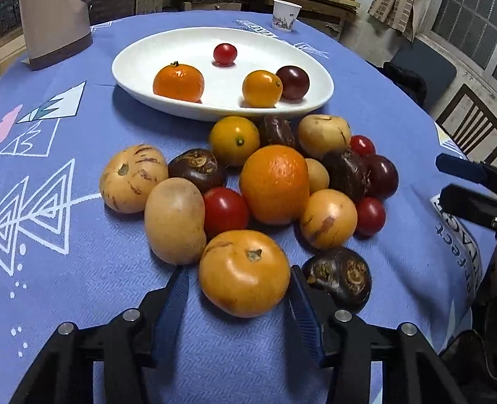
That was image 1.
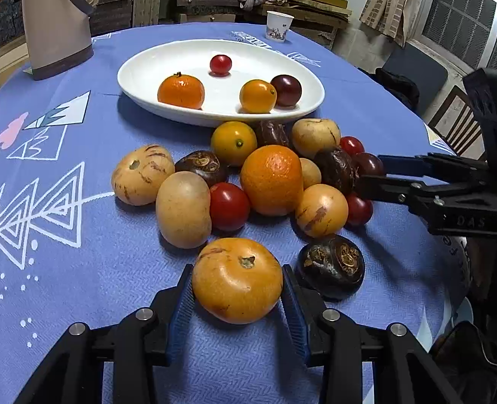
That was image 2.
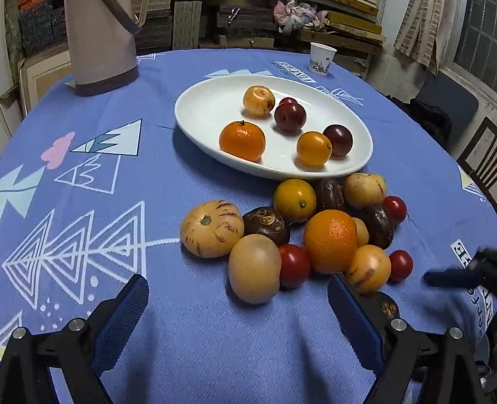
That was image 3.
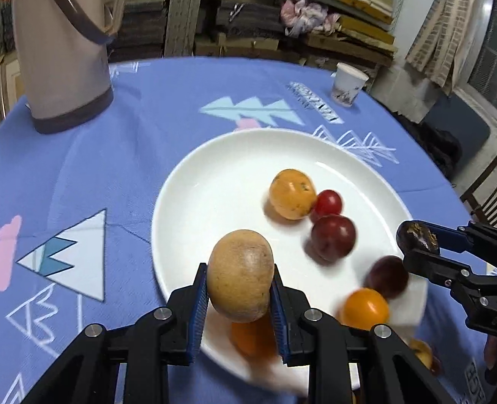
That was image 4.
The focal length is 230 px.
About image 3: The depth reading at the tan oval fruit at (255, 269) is 13.3 centimeters.
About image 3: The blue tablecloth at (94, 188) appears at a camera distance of 20.6 centimeters.
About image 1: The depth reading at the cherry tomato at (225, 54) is 25.1 centimeters.
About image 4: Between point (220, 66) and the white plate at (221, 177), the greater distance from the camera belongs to point (220, 66).
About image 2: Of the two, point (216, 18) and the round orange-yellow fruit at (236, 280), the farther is point (216, 18).
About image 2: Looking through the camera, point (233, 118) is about 18.0 centimeters away.
